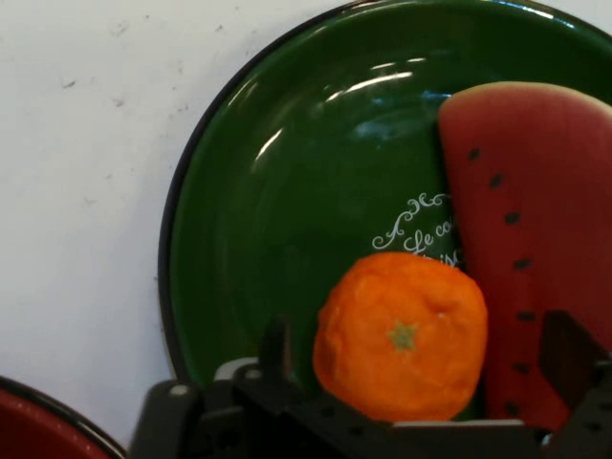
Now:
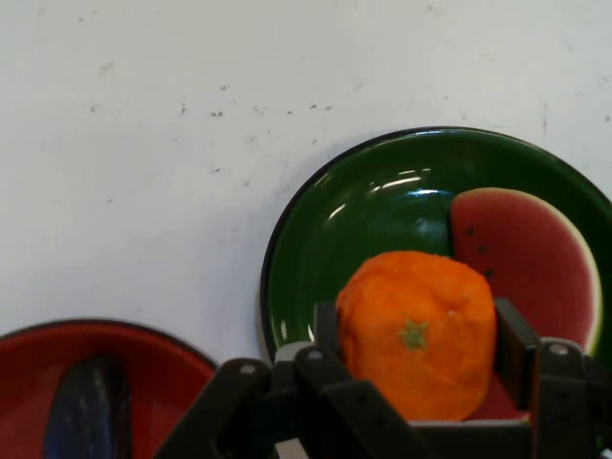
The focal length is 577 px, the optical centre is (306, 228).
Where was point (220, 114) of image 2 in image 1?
out of view
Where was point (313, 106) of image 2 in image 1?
out of view
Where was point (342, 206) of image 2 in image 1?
[278, 132]
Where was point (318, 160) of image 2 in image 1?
[232, 61]
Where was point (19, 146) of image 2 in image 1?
out of view
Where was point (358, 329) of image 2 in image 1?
moved
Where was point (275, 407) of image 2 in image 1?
moved
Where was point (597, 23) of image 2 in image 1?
out of view
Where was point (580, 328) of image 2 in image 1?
out of view
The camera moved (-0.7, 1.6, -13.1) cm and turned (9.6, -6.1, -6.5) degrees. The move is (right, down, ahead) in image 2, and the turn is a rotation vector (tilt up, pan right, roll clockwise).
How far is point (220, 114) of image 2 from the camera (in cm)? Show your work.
Same point in image 1: out of view, so can't triangulate
Estimated depth ~ 43.2 cm
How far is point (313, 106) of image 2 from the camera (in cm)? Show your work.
Same point in image 1: out of view, so can't triangulate
Estimated depth ~ 43.0 cm
